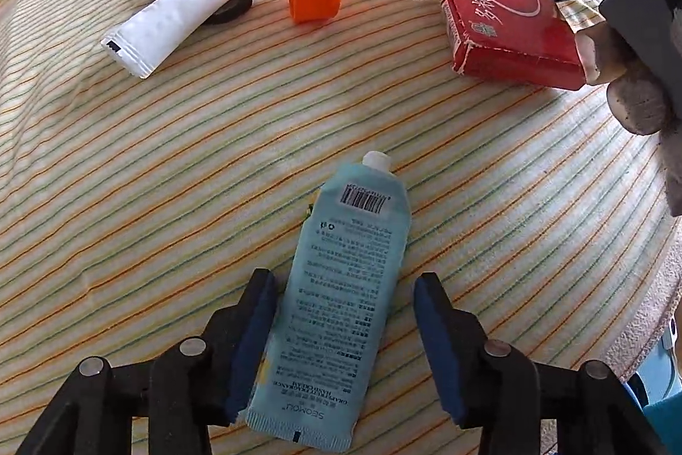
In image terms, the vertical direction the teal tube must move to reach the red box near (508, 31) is up.
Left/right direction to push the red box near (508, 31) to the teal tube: left.
